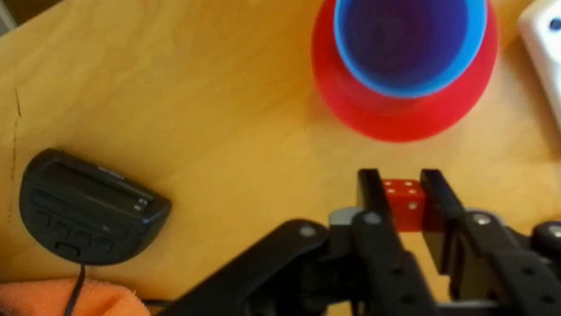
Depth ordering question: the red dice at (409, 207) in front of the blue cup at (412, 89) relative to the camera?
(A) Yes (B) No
(A) Yes
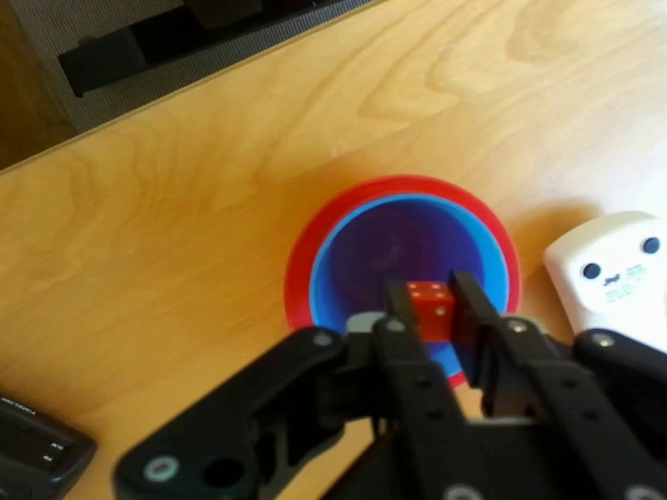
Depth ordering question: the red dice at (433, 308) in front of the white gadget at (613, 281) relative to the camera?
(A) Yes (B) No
(A) Yes
